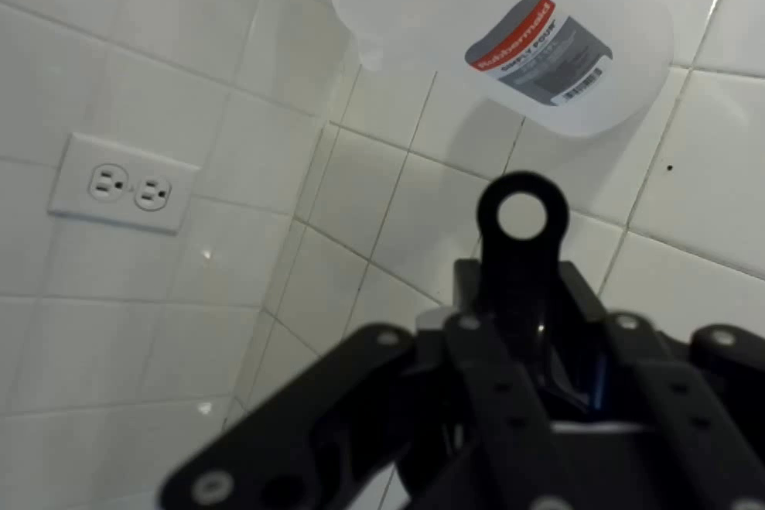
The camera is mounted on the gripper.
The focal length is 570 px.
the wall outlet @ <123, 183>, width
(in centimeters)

6.8

